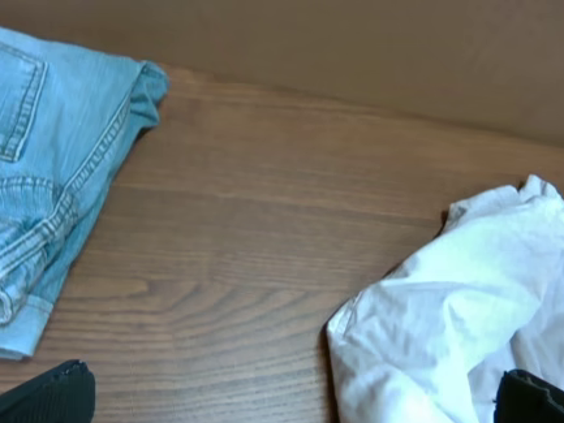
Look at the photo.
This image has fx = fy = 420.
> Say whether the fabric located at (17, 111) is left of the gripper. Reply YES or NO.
YES
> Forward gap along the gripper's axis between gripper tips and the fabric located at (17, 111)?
251 millimeters in the pointing direction.
